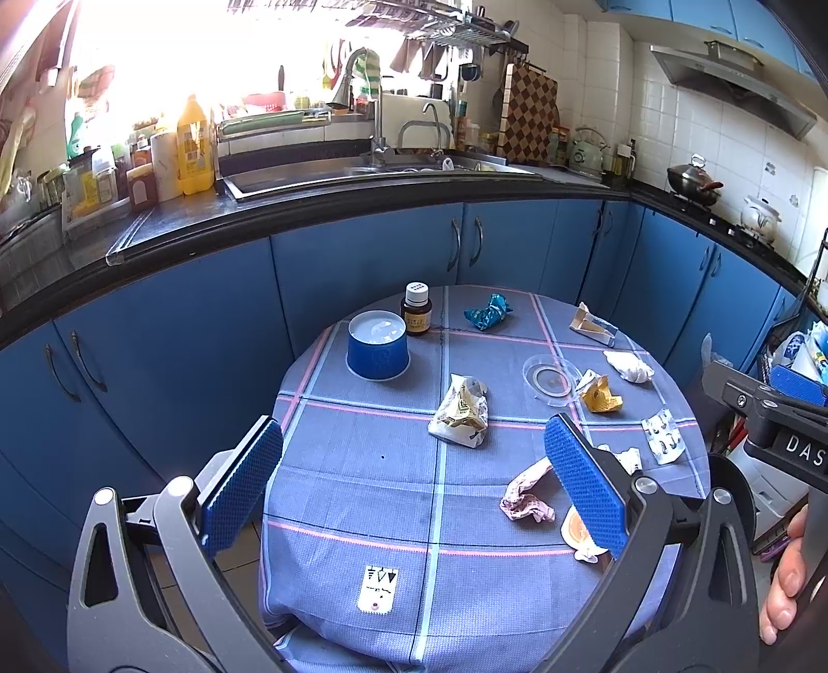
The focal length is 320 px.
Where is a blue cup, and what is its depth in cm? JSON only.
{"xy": [378, 344], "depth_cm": 36.5}
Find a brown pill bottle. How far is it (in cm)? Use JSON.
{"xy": [415, 307], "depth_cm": 43.9}
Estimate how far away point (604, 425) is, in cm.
33.5
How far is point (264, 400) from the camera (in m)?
0.54
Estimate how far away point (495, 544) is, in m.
0.23
